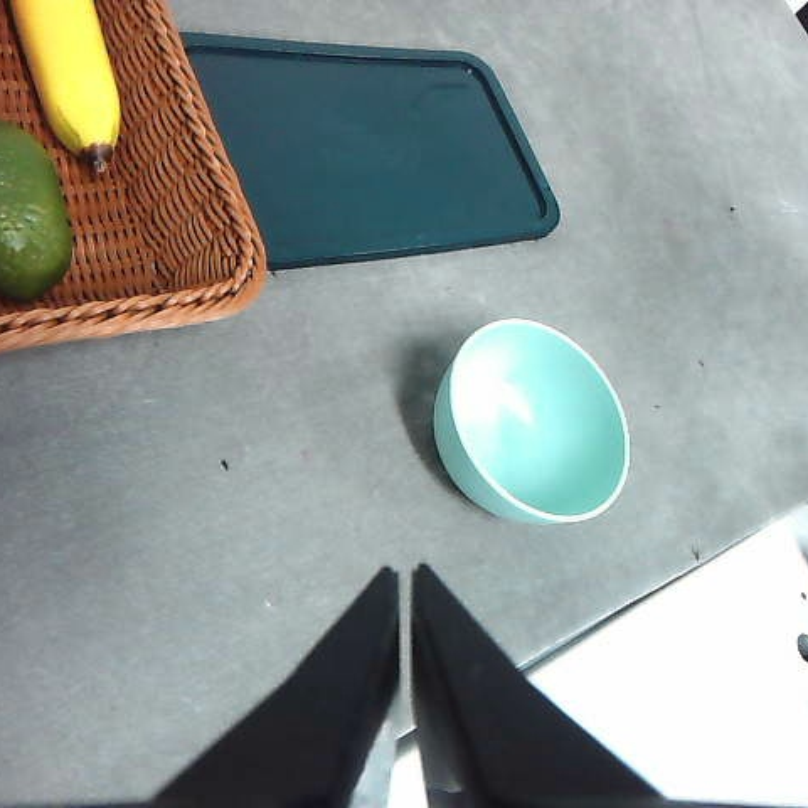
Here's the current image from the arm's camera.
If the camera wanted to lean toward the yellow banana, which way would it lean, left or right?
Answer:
Left
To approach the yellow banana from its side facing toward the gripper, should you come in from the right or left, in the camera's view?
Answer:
Right
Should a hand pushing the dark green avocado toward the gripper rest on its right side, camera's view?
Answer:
No
